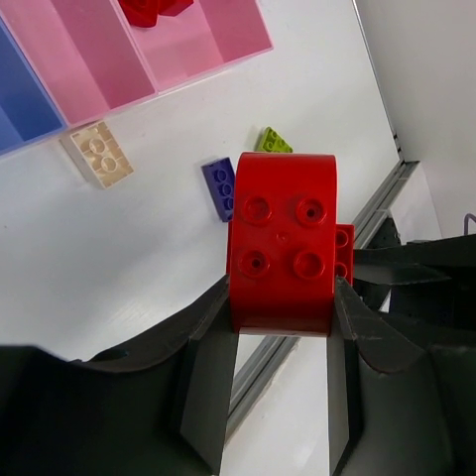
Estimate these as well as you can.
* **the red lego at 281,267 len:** 5.8 centimeters.
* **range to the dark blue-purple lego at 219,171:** 40.8 centimeters.
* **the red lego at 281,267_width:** 3.3 centimeters.
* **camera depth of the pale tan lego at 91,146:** 30.3 centimeters.
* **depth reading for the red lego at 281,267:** 12.1 centimeters.
